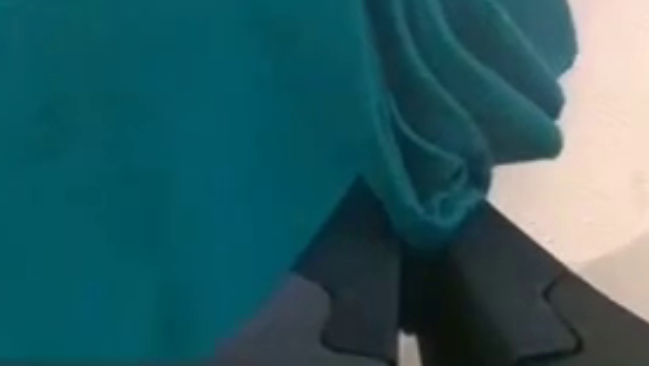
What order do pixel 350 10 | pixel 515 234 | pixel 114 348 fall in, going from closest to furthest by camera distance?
pixel 515 234 < pixel 350 10 < pixel 114 348

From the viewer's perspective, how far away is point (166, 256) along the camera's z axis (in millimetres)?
156

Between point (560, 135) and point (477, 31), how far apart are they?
2.6 cm

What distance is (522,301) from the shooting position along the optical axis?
0.073 meters

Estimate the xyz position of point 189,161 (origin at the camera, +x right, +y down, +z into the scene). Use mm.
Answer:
(-26, -4, 152)

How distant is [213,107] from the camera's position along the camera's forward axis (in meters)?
0.149

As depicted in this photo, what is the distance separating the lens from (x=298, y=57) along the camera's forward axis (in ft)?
0.466

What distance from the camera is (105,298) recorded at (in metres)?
0.158

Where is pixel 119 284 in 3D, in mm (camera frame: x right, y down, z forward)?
(-41, 20, 158)

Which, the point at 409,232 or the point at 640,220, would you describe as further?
the point at 640,220

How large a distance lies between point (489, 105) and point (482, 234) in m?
0.056

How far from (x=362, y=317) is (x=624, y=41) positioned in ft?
0.338

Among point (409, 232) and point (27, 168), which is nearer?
point (409, 232)

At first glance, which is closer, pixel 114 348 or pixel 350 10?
pixel 350 10

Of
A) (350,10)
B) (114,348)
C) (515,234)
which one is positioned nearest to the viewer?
(515,234)

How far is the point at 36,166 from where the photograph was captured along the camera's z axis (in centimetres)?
15.5

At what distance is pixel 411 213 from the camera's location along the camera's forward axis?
9.6 cm

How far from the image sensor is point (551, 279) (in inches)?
3.03

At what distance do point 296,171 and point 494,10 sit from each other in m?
0.048

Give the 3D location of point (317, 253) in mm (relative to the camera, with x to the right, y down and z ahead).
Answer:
(-1, 7, 84)

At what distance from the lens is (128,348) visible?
0.158m

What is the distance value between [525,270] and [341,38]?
0.232 ft

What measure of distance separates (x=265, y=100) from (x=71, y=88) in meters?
0.040
